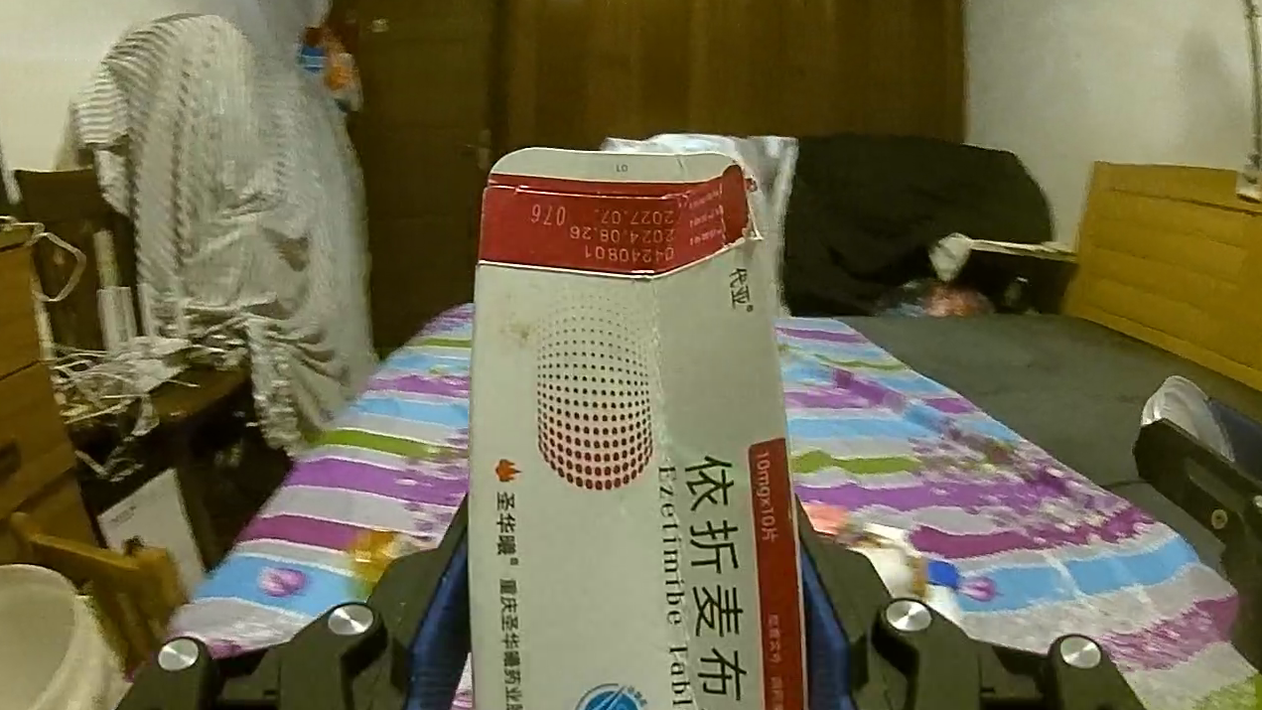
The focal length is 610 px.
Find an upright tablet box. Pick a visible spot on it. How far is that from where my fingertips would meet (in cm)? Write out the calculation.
Where the fingertips would meet: at (632, 520), depth: about 13.1 cm
Upright tablet box: at (632, 494), depth: about 10.1 cm
Ahead = object depth - fingertip depth = 10.1 - 13.1 = -3.0 cm
Right of the fingertips: about 0.0 cm
Down from the fingertips: about -1.3 cm
Straight-line distance = sqrt(ahead^2 + right^2 + down^2) = sqrt((-3.0)^2 + 0.0^2 + (-1.3)^2) = 3.3 cm
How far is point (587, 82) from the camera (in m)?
2.08
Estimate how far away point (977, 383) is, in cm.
103.2
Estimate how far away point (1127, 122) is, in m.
1.34
